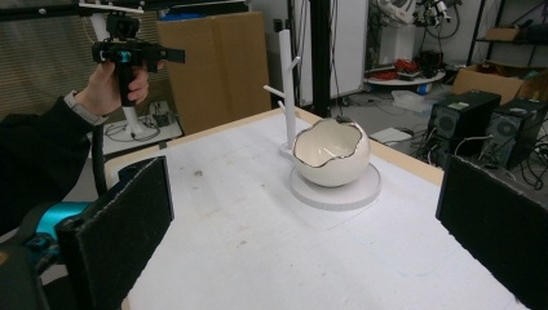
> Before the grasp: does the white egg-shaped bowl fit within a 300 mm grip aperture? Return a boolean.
True
